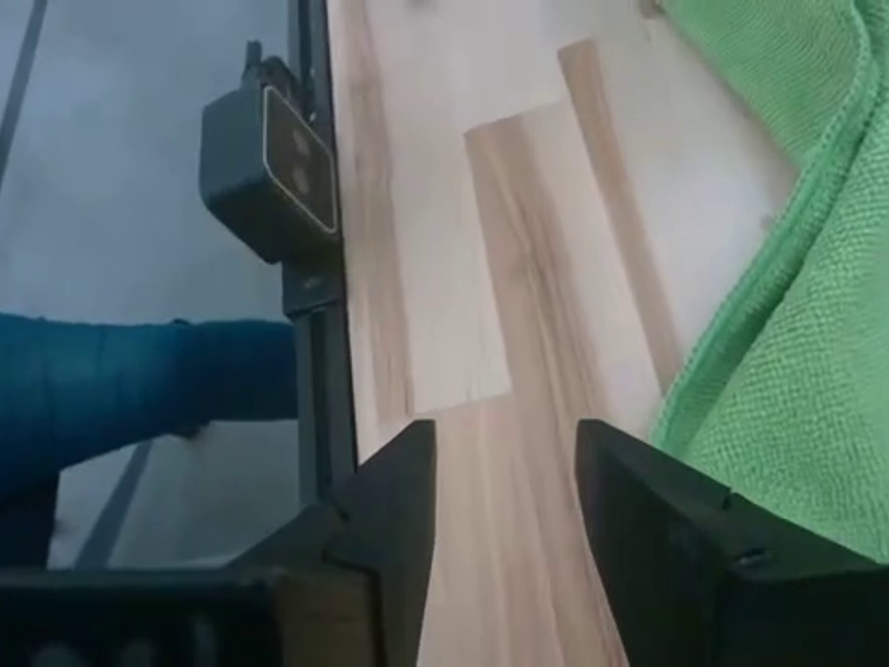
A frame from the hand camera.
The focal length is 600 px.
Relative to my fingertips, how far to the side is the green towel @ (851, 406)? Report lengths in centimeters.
Right by 9.6 cm.
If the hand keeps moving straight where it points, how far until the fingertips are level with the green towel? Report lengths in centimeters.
About 4.7 cm.
